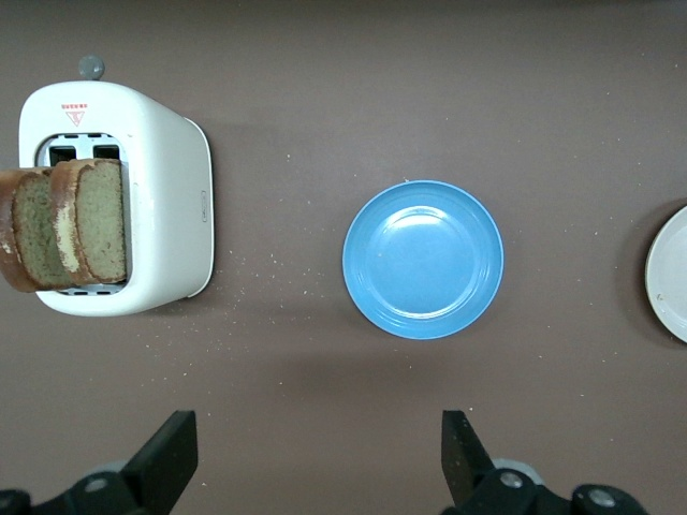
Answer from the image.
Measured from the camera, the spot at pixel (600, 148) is 521 millimeters away.
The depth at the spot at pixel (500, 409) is 554 millimeters.
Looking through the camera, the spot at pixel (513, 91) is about 518 millimeters away.
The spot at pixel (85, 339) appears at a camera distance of 560 millimeters.
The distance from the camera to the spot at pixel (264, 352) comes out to 556 millimeters.
